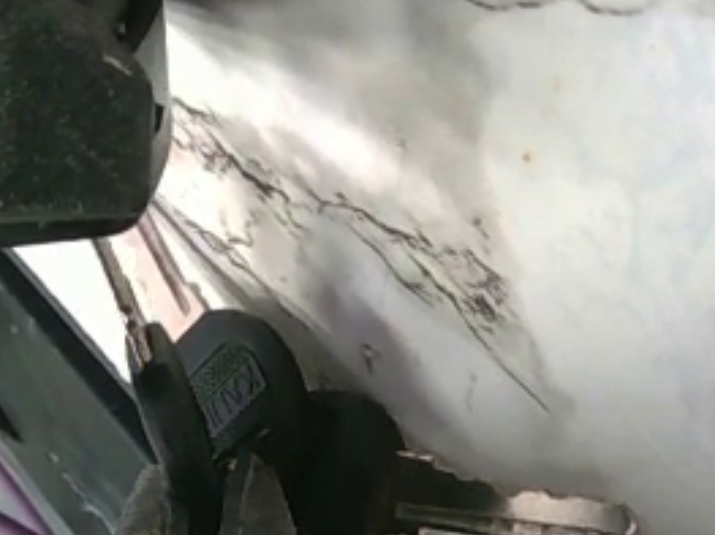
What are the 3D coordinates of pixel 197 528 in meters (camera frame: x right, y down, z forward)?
(-0.017, 0.028, 0.113)

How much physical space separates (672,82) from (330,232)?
5.9cm

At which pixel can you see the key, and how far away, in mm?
[433, 492], 140 mm

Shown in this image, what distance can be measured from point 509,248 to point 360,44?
0.086 ft

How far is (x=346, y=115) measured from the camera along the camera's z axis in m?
0.122

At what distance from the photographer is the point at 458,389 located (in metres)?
0.131

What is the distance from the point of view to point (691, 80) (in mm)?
84

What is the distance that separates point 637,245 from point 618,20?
0.020 meters

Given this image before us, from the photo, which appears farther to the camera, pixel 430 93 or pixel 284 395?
pixel 284 395

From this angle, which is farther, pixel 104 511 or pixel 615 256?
pixel 104 511

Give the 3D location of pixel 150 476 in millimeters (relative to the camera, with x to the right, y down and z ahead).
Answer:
(-27, 27, 135)

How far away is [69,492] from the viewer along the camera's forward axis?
1.134 feet

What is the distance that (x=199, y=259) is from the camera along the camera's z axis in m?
0.174

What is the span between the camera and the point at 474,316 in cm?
12.1

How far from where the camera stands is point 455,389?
0.132m

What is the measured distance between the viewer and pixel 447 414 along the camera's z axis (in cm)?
13.6

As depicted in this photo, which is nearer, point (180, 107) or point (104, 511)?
point (180, 107)
